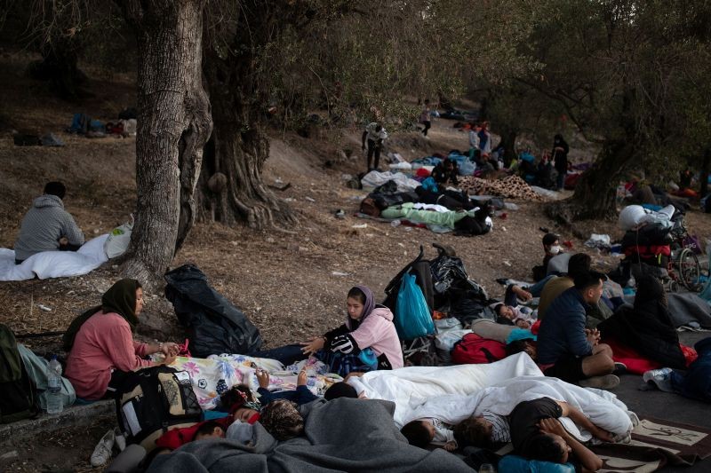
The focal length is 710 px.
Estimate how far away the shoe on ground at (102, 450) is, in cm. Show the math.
Opposite edges: (112, 429), (93, 466)
True size ≈ 29.2 cm
Apparent size = sqrt((112 - 93)^2 + (466 - 429)^2) = 42 px
Distance = focal length * true size / apparent size = 710 * 29.2 / 42 = 493.6 cm
